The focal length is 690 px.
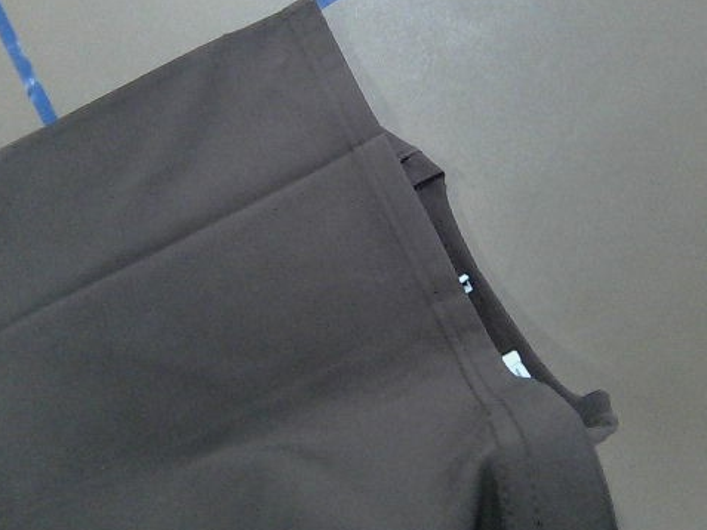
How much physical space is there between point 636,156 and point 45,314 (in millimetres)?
344

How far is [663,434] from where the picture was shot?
329 millimetres

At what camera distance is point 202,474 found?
1.204 ft

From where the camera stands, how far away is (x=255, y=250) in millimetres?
390

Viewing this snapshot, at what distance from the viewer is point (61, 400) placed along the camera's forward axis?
1.282 ft

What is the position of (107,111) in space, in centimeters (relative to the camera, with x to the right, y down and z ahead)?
(-15.1, -9.4, 42.8)

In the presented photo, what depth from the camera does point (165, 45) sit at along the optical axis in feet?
1.424

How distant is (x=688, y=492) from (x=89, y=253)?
0.345 m

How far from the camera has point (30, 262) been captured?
0.414 m

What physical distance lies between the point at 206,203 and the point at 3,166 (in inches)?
5.39

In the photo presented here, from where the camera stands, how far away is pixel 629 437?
332 mm

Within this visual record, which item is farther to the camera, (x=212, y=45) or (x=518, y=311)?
(x=212, y=45)

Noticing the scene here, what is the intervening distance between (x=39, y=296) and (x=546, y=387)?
0.951 feet

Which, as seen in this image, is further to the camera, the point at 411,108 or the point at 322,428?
the point at 411,108

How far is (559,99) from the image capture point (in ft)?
1.241

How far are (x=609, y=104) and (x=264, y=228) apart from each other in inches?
8.08

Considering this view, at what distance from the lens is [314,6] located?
0.416 m

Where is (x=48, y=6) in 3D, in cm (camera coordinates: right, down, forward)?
(-20.0, -17.0, 45.7)

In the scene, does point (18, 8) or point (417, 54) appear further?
point (18, 8)

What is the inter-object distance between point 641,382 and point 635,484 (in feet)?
0.161

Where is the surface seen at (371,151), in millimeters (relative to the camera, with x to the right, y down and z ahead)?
(10, -65, 391)

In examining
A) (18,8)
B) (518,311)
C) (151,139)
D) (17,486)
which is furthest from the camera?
(18,8)

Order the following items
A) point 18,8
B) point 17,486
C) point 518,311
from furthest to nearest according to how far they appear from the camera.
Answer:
point 18,8
point 17,486
point 518,311
